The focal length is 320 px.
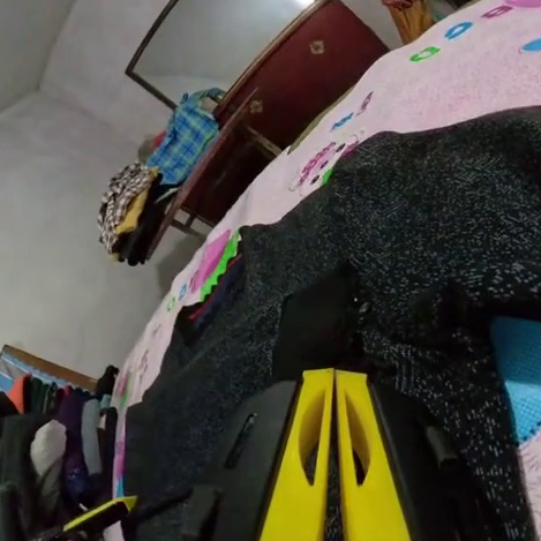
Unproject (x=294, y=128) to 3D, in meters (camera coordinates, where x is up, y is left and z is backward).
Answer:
(1.141, -0.152, -2.591)

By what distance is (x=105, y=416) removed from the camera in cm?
97.2

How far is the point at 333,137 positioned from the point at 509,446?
1.509ft

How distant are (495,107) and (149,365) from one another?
0.84m

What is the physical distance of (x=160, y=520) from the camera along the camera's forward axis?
12.05 inches

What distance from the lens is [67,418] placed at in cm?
85.0

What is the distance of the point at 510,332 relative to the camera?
0.12m

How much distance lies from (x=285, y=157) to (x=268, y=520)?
24.92 inches

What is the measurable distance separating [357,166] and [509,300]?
20.9 centimetres

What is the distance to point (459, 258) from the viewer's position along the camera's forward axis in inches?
6.40

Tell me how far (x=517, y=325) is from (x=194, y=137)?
9.459 feet

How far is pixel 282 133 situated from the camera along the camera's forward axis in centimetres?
263.0

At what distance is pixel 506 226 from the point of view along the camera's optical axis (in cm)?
14.9

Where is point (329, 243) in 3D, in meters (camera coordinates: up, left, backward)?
(0.023, -0.049, -0.279)

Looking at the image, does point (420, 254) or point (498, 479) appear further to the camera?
point (420, 254)

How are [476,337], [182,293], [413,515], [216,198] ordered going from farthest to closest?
[216,198], [182,293], [476,337], [413,515]

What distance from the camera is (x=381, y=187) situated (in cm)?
25.3

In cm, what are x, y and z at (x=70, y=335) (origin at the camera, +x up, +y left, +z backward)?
(-34.9, 141.2, -209.8)

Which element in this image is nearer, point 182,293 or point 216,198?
point 182,293

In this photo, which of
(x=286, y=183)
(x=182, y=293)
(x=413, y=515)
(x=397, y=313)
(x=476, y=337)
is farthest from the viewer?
(x=182, y=293)

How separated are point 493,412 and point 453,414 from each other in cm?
1.8

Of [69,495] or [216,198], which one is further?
[216,198]

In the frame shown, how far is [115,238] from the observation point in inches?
71.12
